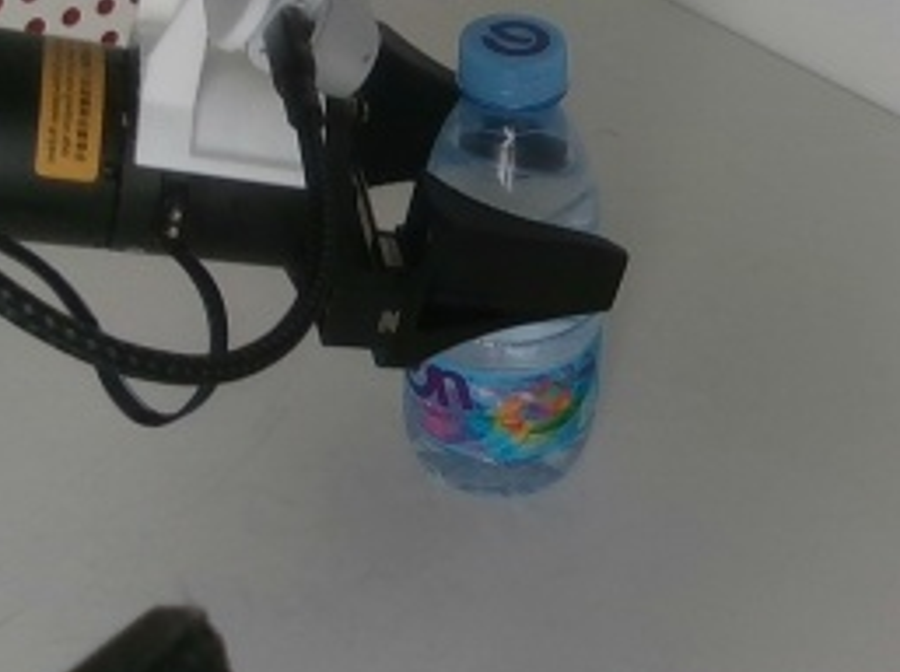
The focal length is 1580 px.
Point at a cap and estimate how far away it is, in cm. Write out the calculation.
Location: (513, 75)
Edge pixels: (460, 61), (565, 61)
Span in the image = 565 − 460 = 105 px
Actual span ≈ 2.9 cm
Depth = focal length × actual span / span in the image = 1580 × 2.9 / 105 = 43.6 cm
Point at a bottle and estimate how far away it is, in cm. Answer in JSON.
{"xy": [506, 390], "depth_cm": 48.0}
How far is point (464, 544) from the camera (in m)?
0.508
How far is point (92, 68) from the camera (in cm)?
38.5
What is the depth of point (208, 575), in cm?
48.7
